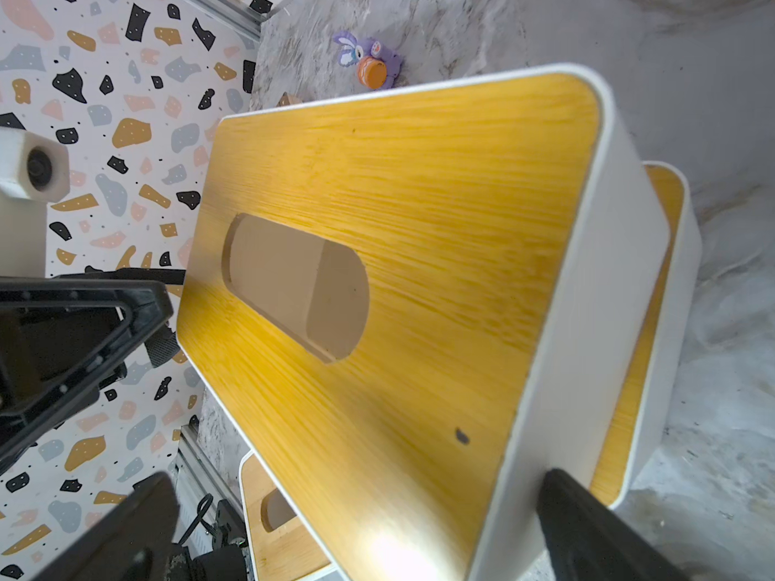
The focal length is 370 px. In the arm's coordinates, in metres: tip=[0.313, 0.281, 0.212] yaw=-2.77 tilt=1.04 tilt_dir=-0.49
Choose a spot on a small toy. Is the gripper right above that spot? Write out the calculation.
Small toy: pixel (379, 61)
Going straight down, the gripper lands at: (365, 489)
Offset right in the image ~ -0.138 m (as if seen from straight overhead; perspective puts the point's pixel right of the landing spot)
Offset up in the image ~ 0.310 m
Image right, in the arm's axes = (cos(yaw), sin(yaw)) = (cos(-2.77), sin(-2.77)) = (-0.932, -0.363)
Image up, in the arm's axes = (-sin(yaw), cos(yaw)) = (0.363, -0.932)
Move = offset right * image right + offset up * image up = -0.138 * (-0.932, -0.363) + 0.310 * (0.363, -0.932) = (0.241, -0.239) m
Target = tip + move = (0.313, 0.281) + (0.241, -0.239) = (0.554, 0.042) m
Length of the move = sqrt(0.241**2 + (-0.239)**2) = 0.339 m
Lined up (within 0.02 m)? 0.339 >= 0.02, so no
